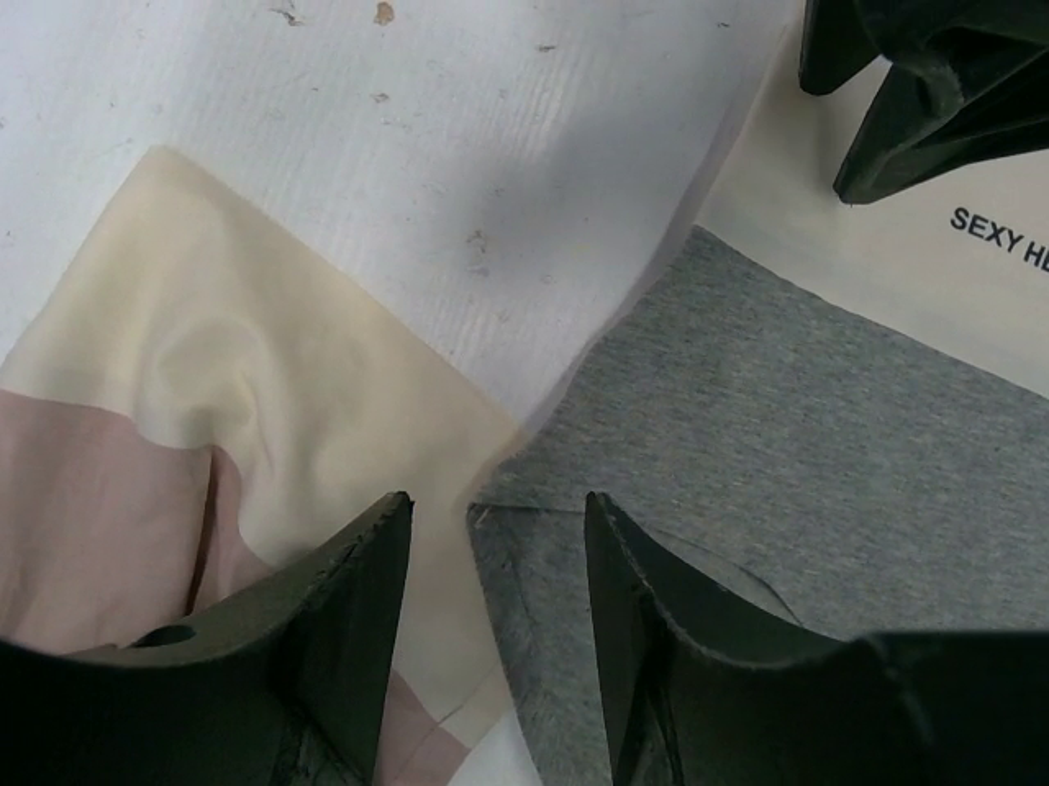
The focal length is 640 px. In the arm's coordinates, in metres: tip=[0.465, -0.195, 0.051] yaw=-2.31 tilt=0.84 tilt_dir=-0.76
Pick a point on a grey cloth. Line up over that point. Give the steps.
Grey cloth: at (849, 475)
Going straight down, the gripper lands at: (501, 483)
Gap right in the picture ≈ 0.103 m
Gap up in the picture ≈ 0.003 m
Picture right, in the arm's axes = (cos(yaw), sin(yaw)) = (cos(-2.31), sin(-2.31)) = (-0.674, -0.739)
Picture up, in the arm's axes = (-sin(yaw), cos(yaw)) = (0.739, -0.674)
Move = gap right × picture right + gap up × picture up = 0.103 × (-0.674, -0.739) + 0.003 × (0.739, -0.674) = (-0.067, -0.078) m
Target = tip + move = (0.465, -0.195) + (-0.067, -0.078) = (0.398, -0.273) m
Distance to move = √((-0.067)² + (-0.078)²) = 0.103 m
Lined up before moving (within 0.02 m)? 0.103 ≥ 0.02, so no
